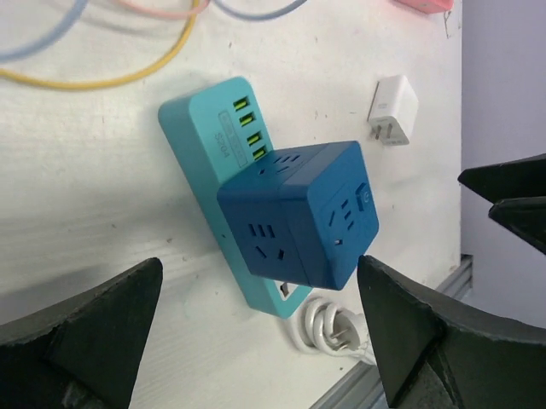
Operator: If this photo were rotated a full 360 degrees, would the teal power strip end up to the right or left of the dark blue plug cube at pixel (299, 209)?
Robot: left
Operator: If the teal power strip were mistakenly moved to exactly where the dark blue plug cube at pixel (299, 209) is, would it shift to the right or left?
Robot: right
